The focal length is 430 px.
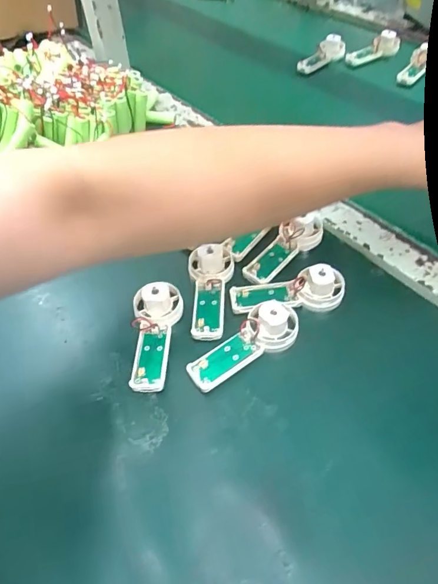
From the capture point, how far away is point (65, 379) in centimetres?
38.3

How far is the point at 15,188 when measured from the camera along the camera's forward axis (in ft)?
0.768

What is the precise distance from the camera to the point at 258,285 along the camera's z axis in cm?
37.1

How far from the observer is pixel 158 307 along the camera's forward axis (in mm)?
343

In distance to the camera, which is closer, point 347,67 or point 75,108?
point 75,108

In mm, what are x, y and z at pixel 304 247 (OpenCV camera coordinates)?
(79, -41, 399)

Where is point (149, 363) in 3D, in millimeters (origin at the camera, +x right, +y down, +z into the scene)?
(-52, 54, 325)

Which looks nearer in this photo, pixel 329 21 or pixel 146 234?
pixel 146 234

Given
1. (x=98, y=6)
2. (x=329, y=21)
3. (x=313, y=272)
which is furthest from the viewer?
(x=329, y=21)

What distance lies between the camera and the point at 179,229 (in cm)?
30.8

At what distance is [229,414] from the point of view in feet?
1.007

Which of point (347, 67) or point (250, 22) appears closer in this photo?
point (347, 67)

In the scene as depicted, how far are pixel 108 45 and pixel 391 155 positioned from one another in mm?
533

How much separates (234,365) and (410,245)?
212mm

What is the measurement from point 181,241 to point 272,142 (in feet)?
0.309

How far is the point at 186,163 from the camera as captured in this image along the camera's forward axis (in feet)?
0.946

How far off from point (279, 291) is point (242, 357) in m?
0.073

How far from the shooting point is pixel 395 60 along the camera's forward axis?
2.271 feet

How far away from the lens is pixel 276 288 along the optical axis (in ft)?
1.212

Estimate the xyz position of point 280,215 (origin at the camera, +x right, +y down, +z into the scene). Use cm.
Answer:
(4.7, -5.9, 33.4)

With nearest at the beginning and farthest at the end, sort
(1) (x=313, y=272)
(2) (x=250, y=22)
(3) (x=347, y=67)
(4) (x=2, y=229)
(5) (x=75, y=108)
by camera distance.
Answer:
(4) (x=2, y=229), (1) (x=313, y=272), (5) (x=75, y=108), (3) (x=347, y=67), (2) (x=250, y=22)

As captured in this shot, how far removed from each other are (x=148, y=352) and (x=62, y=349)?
0.349ft

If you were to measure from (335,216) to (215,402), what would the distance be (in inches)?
9.24
